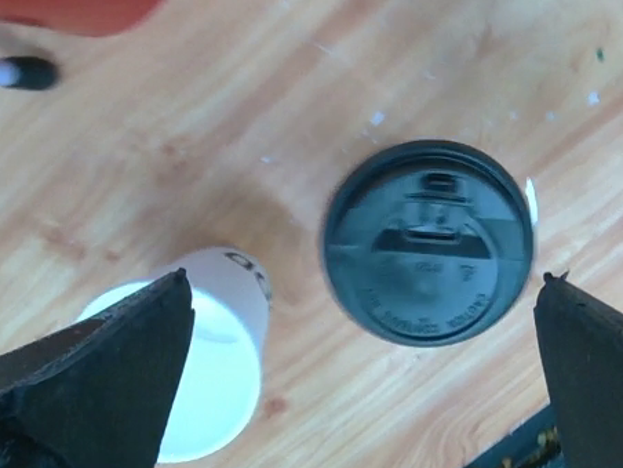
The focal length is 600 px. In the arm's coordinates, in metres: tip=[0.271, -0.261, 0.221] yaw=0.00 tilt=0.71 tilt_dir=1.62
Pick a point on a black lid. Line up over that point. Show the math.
Black lid: pixel (429, 229)
Where the gripper would land: (373, 219)
Error right in the image ≈ 0.022 m
Error up in the image ≈ -0.005 m
Image right, in the arm's axes = (cos(yaw), sin(yaw)) = (cos(0.00), sin(0.00)) = (1.000, 0.000)
Image up, in the arm's axes = (-sin(yaw), cos(yaw)) = (0.000, 1.000)
Move = error right · image right + error up · image up = 0.022 · (1.000, 0.000) + (-0.005) · (0.000, 1.000) = (0.022, -0.005) m
Goal = tip + move = (0.271, -0.261) + (0.022, -0.005) = (0.293, -0.266) m
Distance to move = √(0.022² + (-0.005)²) = 0.023 m
Lined up before moving (within 0.02 m)? 0.023 ≥ 0.02, so no
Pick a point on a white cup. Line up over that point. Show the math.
White cup: pixel (218, 395)
Where the gripper would land: (373, 219)
Error right in the image ≈ -0.070 m
Error up in the image ≈ -0.085 m
Image right, in the arm's axes = (cos(yaw), sin(yaw)) = (cos(0.00), sin(0.00)) = (1.000, 0.000)
Image up, in the arm's axes = (-sin(yaw), cos(yaw)) = (0.000, 1.000)
Move = error right · image right + error up · image up = -0.070 · (1.000, 0.000) + (-0.085) · (0.000, 1.000) = (-0.070, -0.085) m
Goal = tip + move = (0.271, -0.261) + (-0.070, -0.085) = (0.201, -0.346) m
Distance to move = √((-0.070)² + (-0.085)²) = 0.110 m
Lined up before moving (within 0.02 m)? 0.110 ≥ 0.02, so no
